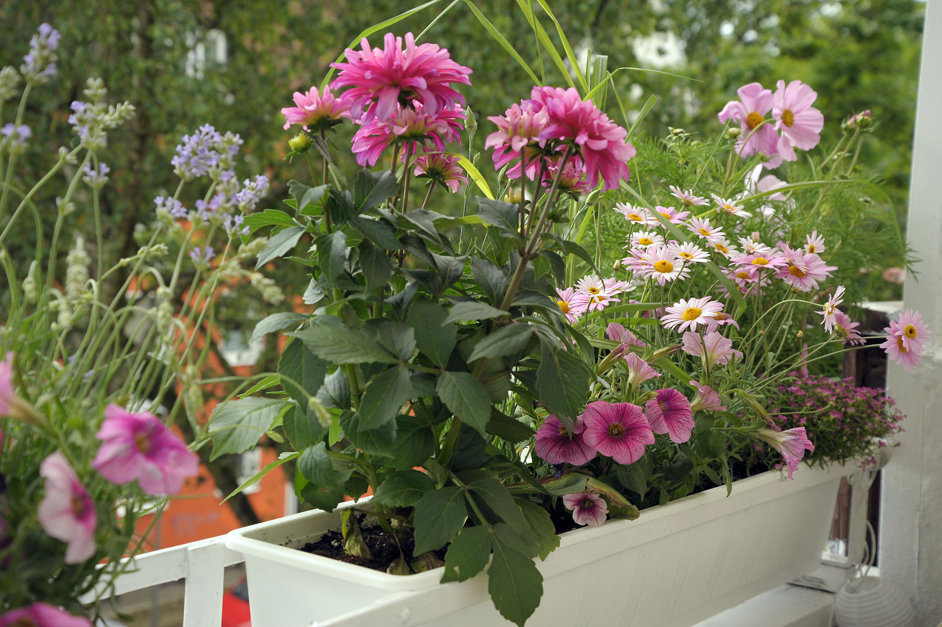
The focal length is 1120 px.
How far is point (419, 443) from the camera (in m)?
0.864
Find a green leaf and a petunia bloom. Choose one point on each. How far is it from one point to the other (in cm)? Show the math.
Green leaf: at (344, 345), depth ≈ 80.9 cm
Petunia bloom: at (67, 509), depth ≈ 64.8 cm
Difference in the image plane ≈ 16.8 cm
Depth difference = 80.9 − 64.8 = 16.1 cm
Straight-line distance = √(difference in the image plane² + depth difference²) = √(16.8² + 16.1²) = 23.3 cm
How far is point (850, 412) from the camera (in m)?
1.246
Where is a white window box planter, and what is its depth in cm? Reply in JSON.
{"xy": [574, 574], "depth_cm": 94.3}
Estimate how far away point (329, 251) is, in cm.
82.8
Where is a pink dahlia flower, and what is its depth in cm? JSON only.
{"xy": [399, 77], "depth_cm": 84.8}
